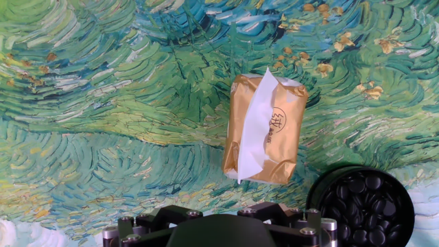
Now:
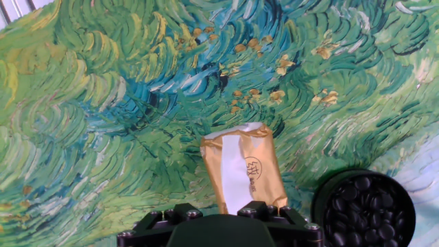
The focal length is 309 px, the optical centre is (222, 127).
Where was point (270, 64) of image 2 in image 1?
[331, 36]
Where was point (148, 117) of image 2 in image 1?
[193, 37]
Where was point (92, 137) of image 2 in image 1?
[133, 33]
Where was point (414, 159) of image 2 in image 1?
[429, 185]
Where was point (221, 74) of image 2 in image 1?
[280, 25]
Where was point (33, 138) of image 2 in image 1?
[78, 11]
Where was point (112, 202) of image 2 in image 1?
[127, 103]
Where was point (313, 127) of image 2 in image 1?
[346, 114]
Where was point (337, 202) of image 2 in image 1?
[342, 189]
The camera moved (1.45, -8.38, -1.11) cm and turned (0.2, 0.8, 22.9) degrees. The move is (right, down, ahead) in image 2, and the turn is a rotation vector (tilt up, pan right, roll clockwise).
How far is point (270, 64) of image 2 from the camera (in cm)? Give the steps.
In image 1: (331, 36)
Lens distortion: small
With the camera's turn undone = (331, 36) rotated by (-0.2, -0.8, -22.9) degrees = (283, 3)
Disparity in y = 3 - 64 = -61 px
Pixels from centre = 3 - 127 = -124 px
Depth = (focal length × move down - pixels from centre × move ahead) / disparity = (309 × (-8.38) - (-124) × (-1.11)) / (-61) = (-2589.42 - 137.64) / (-61) = -2727.06 / (-61) = 44.7 cm
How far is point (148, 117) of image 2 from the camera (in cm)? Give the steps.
In image 1: (193, 37)
Lens distortion: small
With the camera's turn undone = (193, 37) rotated by (-0.2, -0.8, -22.9) degrees = (156, 57)
Disparity in y = 57 - 117 = -60 px
Pixels from centre = 57 - 127 = -70 px
Depth = (focal length × move down - pixels from centre × move ahead) / disparity = (309 × (-8.38) - (-70) × (-1.11)) / (-60) = (-2589.42 - 77.7) / (-60) = -2667.12 / (-60) = 44.5 cm
